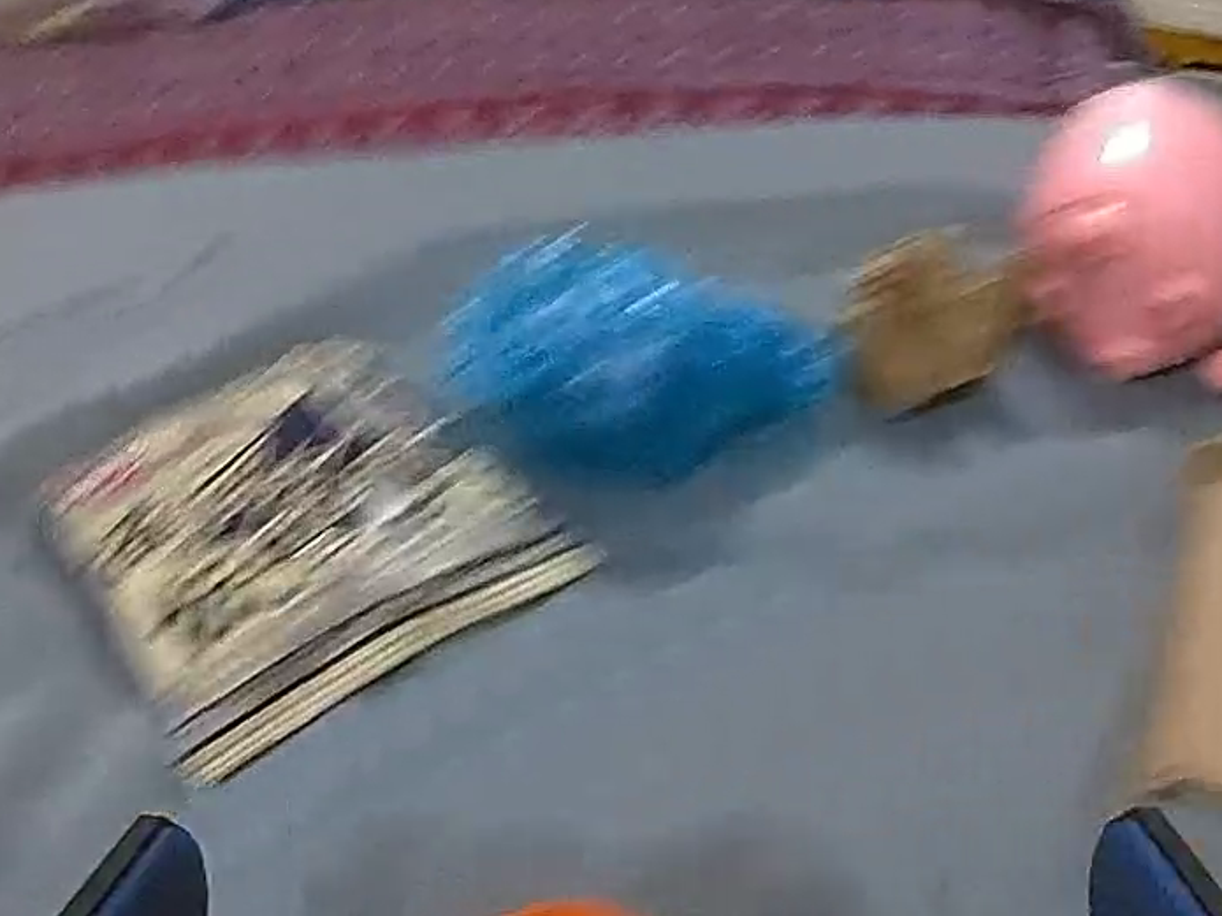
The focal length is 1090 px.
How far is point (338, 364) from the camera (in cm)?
27.9
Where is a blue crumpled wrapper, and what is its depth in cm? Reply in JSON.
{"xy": [625, 363], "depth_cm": 24.4}
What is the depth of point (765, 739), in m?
0.20
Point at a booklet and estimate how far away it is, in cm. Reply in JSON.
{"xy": [308, 545], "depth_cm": 22.7}
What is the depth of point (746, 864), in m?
0.18
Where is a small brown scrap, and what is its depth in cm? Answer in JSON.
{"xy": [931, 317], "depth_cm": 27.2}
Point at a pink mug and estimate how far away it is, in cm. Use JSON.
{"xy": [1157, 229], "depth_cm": 26.8}
